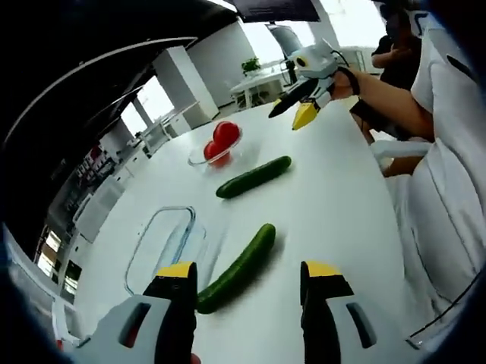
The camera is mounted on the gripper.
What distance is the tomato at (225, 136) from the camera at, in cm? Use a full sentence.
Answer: The tomato at (225, 136) has a depth from the camera of 36.4 centimeters.
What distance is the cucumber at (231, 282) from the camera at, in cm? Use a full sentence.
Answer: The cucumber at (231, 282) has a depth from the camera of 17.0 centimeters.
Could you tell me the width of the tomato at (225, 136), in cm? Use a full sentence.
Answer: Edge to edge, the tomato at (225, 136) spans 5.9 centimeters.
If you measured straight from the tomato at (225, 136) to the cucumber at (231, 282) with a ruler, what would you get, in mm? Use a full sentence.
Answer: Going straight from the tomato at (225, 136) to the cucumber at (231, 282) covers 305 millimeters.
